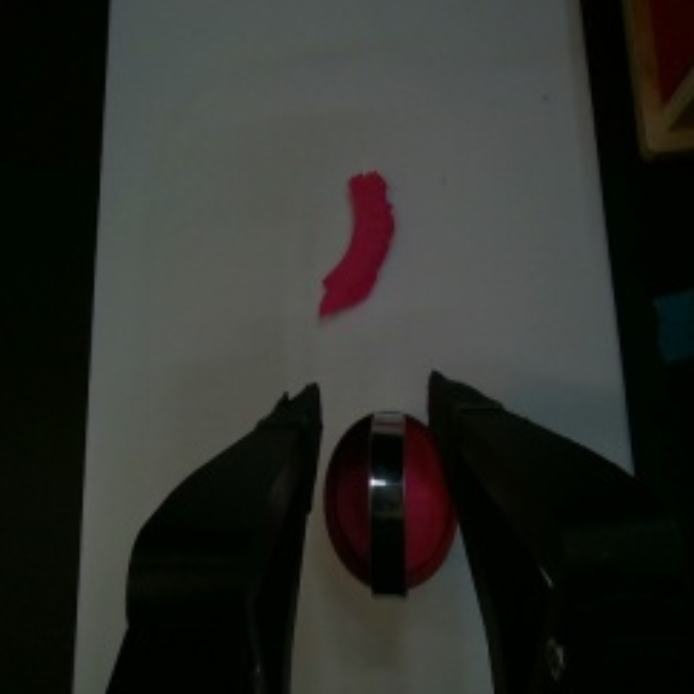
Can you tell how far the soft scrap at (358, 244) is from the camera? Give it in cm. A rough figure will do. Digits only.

23

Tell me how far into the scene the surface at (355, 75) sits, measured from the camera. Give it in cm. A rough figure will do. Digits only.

25

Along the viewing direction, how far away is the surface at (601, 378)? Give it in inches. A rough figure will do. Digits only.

8

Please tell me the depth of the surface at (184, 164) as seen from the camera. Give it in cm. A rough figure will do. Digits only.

25

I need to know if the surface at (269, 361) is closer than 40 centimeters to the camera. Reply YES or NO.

YES.

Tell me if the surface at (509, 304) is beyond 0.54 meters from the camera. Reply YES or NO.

NO.

